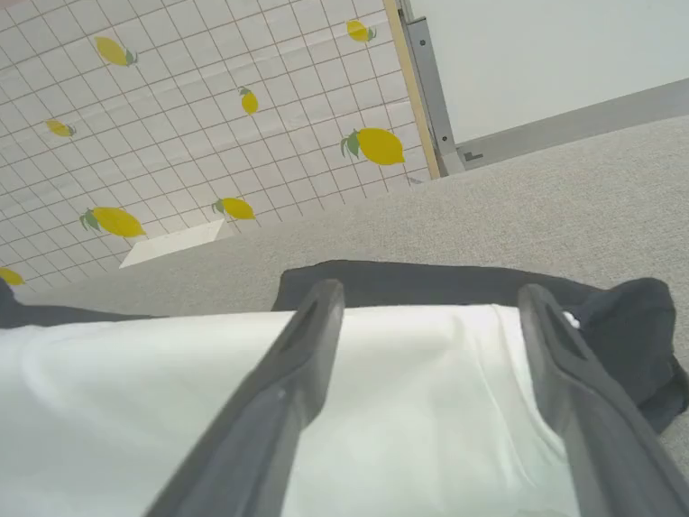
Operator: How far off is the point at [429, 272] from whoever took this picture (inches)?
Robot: Roughly 10.8 inches from the viewpoint.
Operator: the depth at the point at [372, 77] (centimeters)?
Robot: Somewhere near 75.5 centimeters.
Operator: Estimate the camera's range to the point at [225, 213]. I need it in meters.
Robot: 0.951 meters.
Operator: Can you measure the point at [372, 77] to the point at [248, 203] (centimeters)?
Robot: Estimated: 35.5 centimeters.
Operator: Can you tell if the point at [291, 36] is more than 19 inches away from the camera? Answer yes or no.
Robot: yes
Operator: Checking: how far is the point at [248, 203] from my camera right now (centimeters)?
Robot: It's 93.0 centimeters away.
